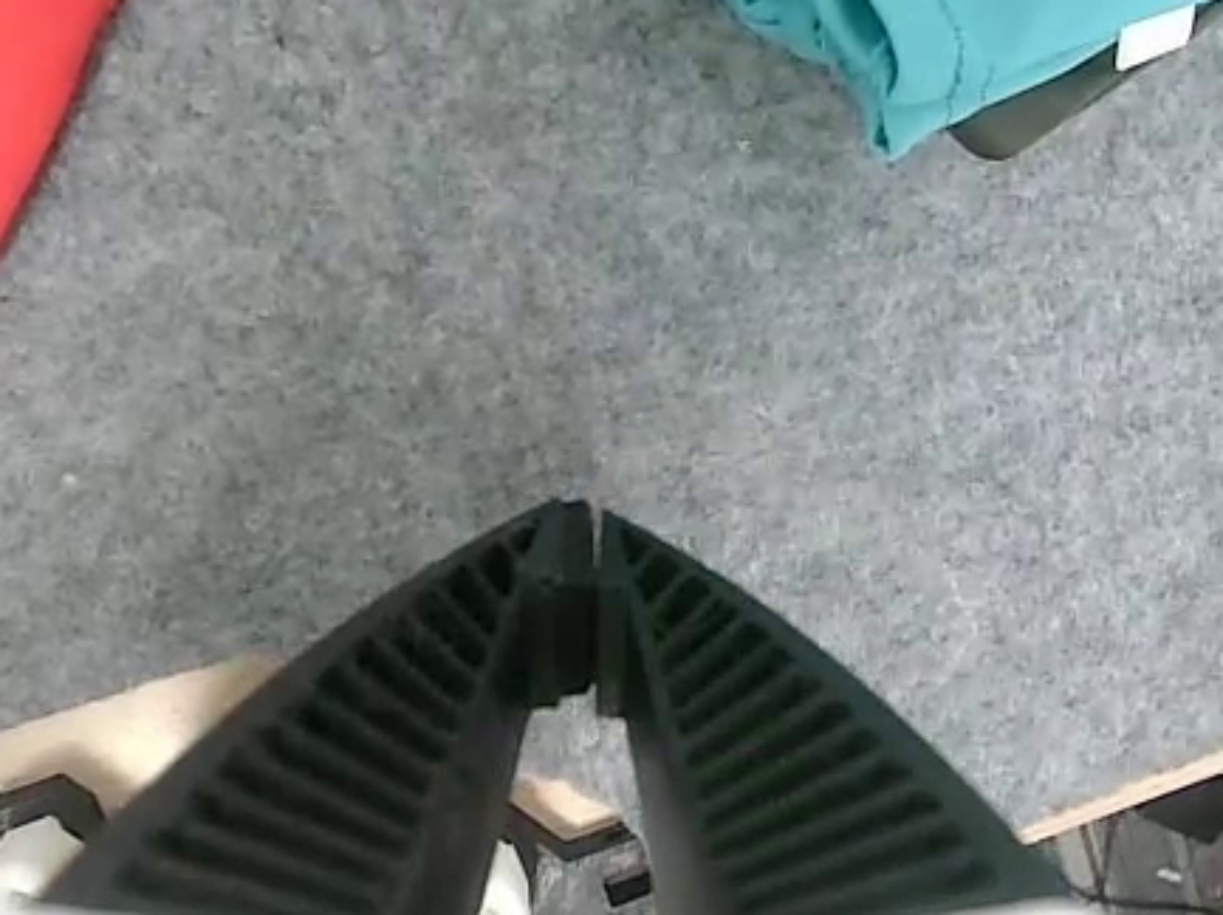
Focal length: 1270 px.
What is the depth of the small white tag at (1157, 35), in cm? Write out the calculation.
True size ≈ 1.4 cm
Edges: (1116, 52), (1192, 21)
Size in pixels = √((1192 - 1116)² + (52 - 21)²) = 82 px
Distance from the camera = focal length × true size / size in pixels = 1270 × 1.4 / 82 = 21.7 cm
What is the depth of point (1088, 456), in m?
0.26
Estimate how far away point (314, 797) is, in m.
0.09
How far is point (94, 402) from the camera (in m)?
0.23
